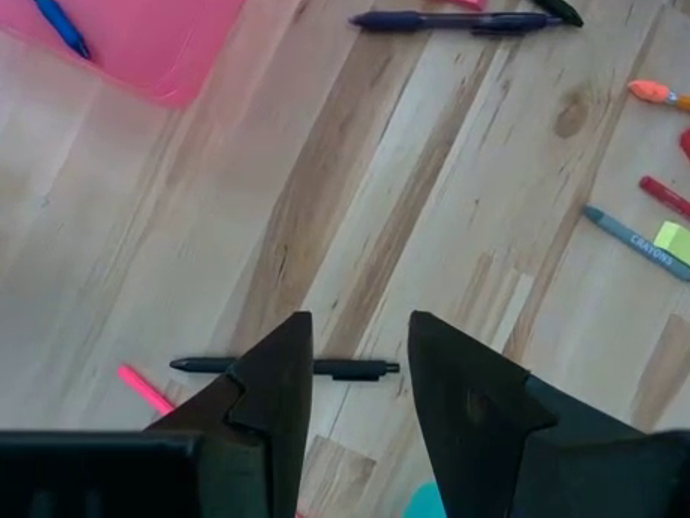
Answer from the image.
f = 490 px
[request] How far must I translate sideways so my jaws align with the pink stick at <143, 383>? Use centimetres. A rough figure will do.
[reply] left 13 centimetres
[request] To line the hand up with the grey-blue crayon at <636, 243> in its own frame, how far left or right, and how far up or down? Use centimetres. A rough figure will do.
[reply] right 20 centimetres; down 5 centimetres
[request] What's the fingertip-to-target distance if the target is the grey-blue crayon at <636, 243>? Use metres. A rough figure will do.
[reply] approx. 0.29 metres
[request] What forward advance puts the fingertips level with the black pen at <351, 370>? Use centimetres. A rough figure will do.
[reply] approx. 17 centimetres
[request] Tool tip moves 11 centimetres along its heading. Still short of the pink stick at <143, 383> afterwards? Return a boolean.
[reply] true
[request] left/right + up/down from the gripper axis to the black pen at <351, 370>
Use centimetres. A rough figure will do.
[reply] right 1 centimetre; down 12 centimetres
